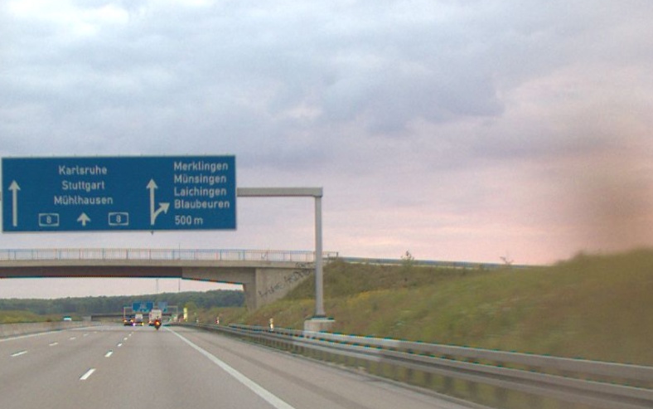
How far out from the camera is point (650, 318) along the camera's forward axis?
28.1 meters

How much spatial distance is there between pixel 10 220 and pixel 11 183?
190 centimetres

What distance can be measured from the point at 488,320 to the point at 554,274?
2.54 m

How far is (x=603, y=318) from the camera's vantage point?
31.3 m

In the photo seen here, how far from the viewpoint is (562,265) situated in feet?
141

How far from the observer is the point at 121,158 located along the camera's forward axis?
73.0 m

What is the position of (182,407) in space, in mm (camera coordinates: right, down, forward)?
(-2386, 3222, 22072)

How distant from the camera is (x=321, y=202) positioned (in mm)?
74495

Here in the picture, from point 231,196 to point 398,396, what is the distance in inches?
1908

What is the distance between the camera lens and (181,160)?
73.4 m

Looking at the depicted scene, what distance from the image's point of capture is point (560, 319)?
34145 mm

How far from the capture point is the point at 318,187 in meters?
74.4

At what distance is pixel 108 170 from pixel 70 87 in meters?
4.73

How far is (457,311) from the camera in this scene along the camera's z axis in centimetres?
4514

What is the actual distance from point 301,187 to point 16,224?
620 inches

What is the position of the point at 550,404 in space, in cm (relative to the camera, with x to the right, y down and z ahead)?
(360, 308, 2191)

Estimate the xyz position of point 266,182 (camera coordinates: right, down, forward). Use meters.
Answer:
(-3.31, -1.11, 73.75)
